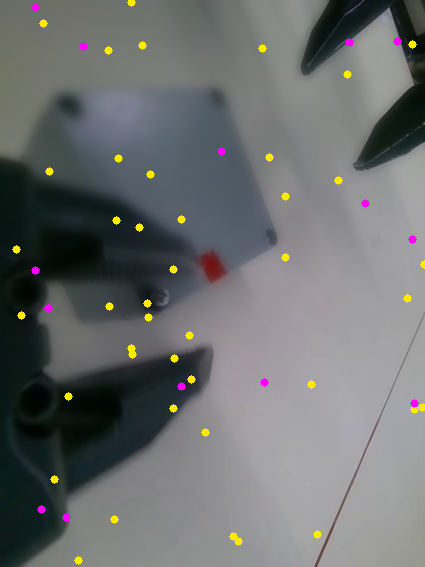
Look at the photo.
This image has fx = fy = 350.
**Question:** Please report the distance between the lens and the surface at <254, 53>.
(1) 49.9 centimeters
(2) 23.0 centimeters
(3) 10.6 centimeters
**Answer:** (2)

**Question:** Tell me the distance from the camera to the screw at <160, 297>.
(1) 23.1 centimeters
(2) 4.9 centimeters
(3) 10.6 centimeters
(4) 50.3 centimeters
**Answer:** (3)

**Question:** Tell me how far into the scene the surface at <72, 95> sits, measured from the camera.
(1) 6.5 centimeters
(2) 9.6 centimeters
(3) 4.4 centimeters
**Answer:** (2)

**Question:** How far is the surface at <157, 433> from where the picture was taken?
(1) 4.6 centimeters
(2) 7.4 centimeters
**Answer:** (2)

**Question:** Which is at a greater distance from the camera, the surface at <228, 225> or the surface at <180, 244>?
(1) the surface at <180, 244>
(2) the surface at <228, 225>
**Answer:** (2)

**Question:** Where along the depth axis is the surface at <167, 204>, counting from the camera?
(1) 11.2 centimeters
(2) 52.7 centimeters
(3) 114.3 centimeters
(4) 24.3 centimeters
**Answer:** (1)

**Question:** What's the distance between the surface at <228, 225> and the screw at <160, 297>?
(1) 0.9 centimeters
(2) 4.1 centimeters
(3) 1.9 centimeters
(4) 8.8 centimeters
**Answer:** (2)

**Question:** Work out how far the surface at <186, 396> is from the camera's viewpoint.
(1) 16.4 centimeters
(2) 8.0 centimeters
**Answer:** (2)

